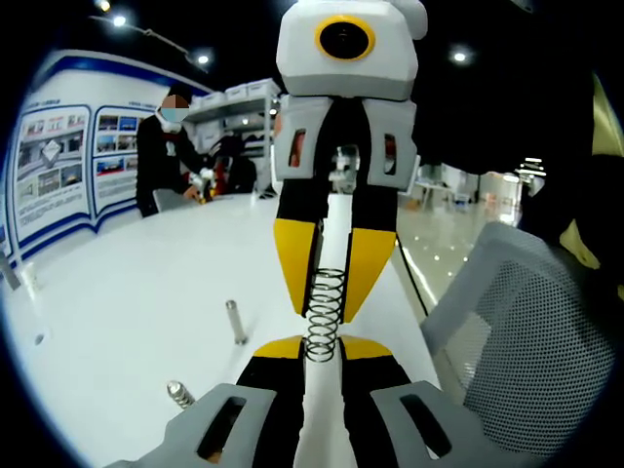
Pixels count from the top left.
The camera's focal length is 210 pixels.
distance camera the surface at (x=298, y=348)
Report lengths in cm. That's 9.2 cm.
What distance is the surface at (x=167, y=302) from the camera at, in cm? I'd estimate 25.7 cm.
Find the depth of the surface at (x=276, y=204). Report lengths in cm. That's 107.8 cm.
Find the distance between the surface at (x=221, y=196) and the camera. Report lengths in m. It's about 1.518 m away.
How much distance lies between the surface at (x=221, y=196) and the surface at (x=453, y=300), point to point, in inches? Straight line: 65.6 in.
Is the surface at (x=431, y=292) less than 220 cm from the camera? yep
